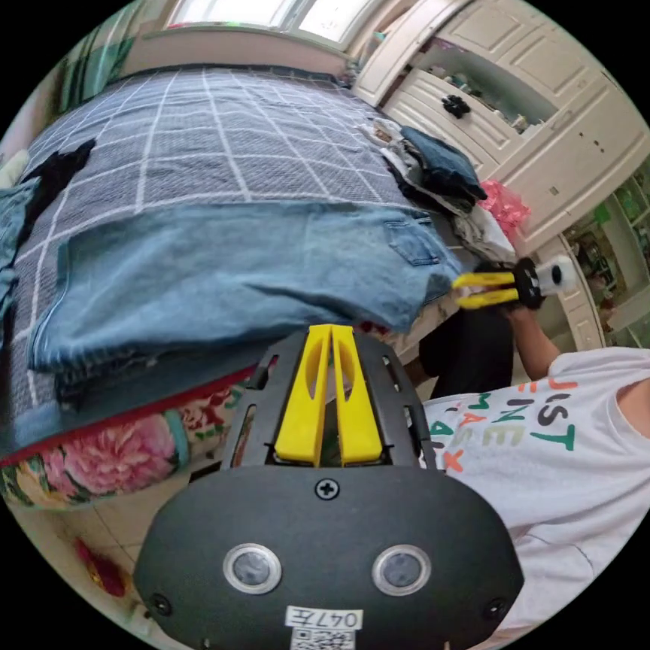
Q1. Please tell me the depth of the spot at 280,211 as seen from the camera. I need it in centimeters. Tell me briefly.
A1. 28.8 centimetres or so.

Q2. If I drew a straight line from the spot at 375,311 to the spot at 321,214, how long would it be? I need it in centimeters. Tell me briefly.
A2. approx 19.8 centimetres

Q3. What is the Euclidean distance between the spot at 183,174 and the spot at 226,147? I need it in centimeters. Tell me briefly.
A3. 14.8 centimetres or so.

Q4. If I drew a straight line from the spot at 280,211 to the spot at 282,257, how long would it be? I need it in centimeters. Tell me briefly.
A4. Just about 8.8 centimetres.

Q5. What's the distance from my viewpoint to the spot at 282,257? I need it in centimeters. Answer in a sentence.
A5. That's 26.3 centimetres.

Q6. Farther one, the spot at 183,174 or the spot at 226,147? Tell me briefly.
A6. The spot at 226,147, I'd say.

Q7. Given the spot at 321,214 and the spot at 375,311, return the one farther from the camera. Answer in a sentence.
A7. The spot at 321,214 is the more distant one.

